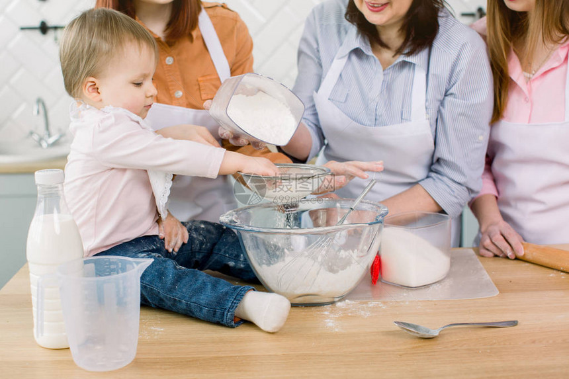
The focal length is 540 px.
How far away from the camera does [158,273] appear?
0.96 meters

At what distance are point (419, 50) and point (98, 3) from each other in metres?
0.81

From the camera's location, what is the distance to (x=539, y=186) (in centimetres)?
141

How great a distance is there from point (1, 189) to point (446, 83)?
1783 millimetres

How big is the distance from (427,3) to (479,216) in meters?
0.58

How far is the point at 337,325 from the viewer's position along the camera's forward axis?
2.93 feet

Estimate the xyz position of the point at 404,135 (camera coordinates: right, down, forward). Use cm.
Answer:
(32, -14, 142)

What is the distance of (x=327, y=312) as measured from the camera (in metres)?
0.95

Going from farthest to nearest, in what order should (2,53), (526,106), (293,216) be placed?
(2,53) → (526,106) → (293,216)

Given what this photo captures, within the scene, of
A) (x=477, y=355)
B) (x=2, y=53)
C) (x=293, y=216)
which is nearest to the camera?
(x=477, y=355)

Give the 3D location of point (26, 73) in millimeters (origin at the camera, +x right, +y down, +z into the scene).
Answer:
(-1284, -579, 2664)

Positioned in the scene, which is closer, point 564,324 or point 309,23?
point 564,324

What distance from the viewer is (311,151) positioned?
1.55 meters

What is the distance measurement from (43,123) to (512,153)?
2.22 metres

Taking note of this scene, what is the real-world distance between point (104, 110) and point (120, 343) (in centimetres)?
49

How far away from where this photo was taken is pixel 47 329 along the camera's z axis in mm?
826

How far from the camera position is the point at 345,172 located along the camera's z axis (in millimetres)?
1142

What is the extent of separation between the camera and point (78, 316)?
2.47 feet

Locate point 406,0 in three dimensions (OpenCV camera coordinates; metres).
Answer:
(0.30, -0.47, 1.33)

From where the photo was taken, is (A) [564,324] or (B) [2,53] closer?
(A) [564,324]

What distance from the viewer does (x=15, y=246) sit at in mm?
2250

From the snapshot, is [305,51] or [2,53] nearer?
[305,51]

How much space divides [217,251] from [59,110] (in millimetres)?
1885
